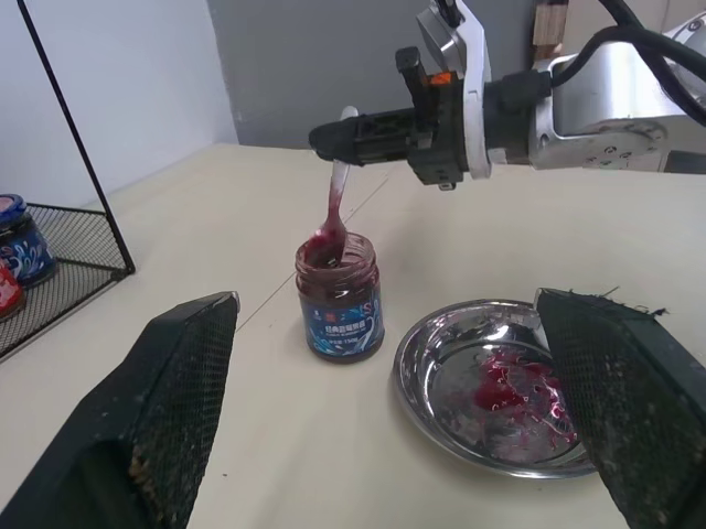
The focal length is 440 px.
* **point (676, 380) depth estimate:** 60 millimeters.
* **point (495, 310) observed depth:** 310 millimeters.
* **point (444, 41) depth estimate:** 255 millimeters.
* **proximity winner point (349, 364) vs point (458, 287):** Point (349, 364).
